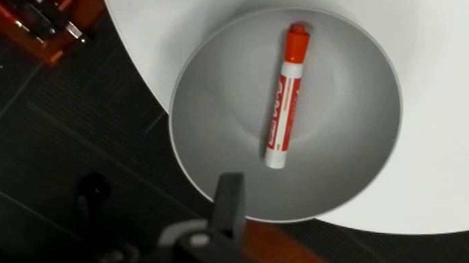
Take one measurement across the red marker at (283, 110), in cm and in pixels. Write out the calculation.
Physical size: about 12.3 cm
Edge pixels: (273, 167), (300, 24)
Apparent size = sqrt((300 - 273)^2 + (167 - 24)^2) = 146 px
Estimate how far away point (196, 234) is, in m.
0.12
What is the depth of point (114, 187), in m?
1.26
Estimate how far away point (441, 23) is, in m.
0.41
